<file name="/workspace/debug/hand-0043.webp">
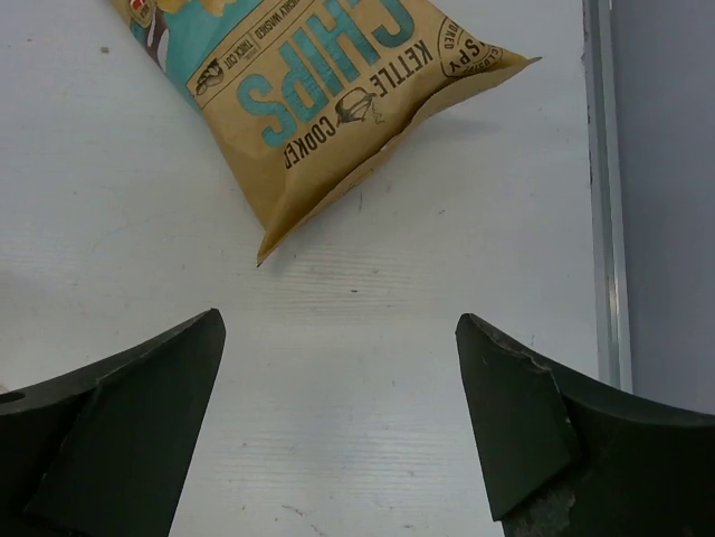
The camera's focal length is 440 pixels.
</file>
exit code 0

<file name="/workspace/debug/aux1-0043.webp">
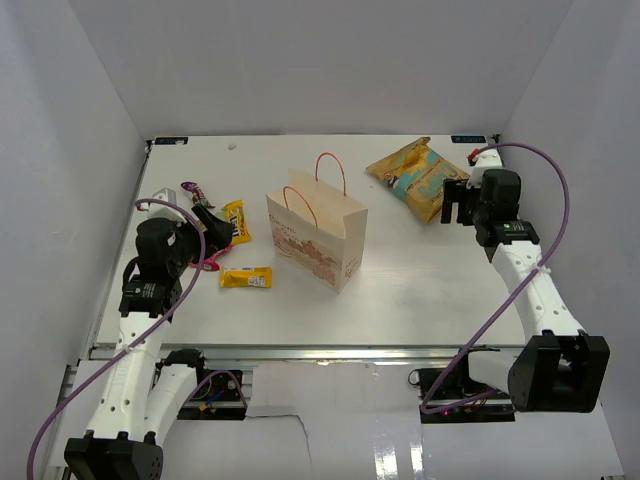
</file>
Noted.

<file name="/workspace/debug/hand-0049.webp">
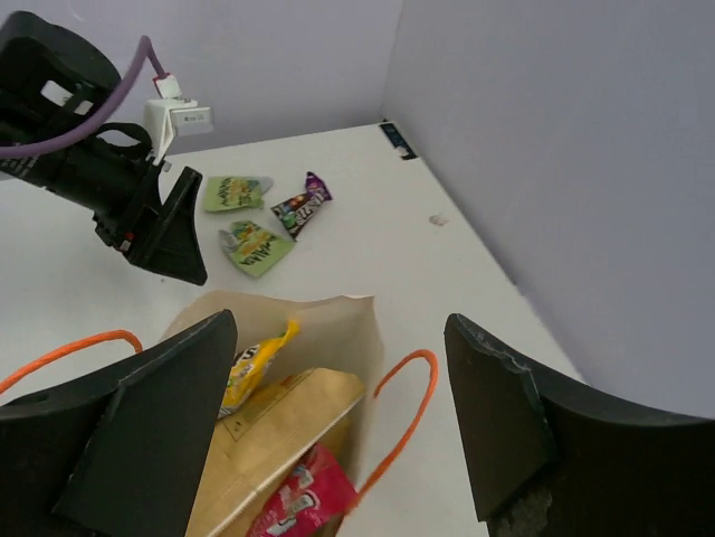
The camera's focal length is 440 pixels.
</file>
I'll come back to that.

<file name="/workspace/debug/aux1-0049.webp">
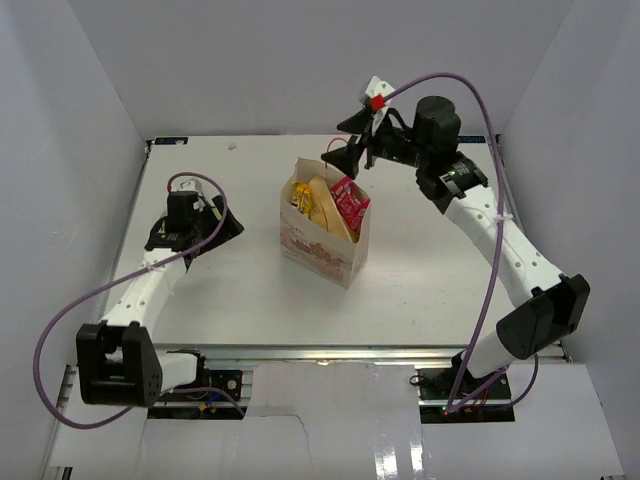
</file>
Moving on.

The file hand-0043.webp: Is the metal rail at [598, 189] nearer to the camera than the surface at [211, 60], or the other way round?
surface at [211, 60]
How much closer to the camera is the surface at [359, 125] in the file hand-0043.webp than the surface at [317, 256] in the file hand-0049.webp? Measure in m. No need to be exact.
0.41
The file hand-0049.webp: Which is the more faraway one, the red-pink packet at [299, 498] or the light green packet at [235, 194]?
light green packet
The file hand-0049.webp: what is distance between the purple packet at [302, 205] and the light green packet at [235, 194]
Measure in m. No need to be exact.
0.11
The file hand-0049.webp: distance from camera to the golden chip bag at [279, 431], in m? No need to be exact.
0.29
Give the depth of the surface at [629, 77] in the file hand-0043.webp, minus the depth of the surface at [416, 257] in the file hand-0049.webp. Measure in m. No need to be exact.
-0.32
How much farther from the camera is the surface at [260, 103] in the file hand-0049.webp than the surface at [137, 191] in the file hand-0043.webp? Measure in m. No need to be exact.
0.46
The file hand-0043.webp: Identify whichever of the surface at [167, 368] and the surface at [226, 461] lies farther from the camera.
surface at [226, 461]
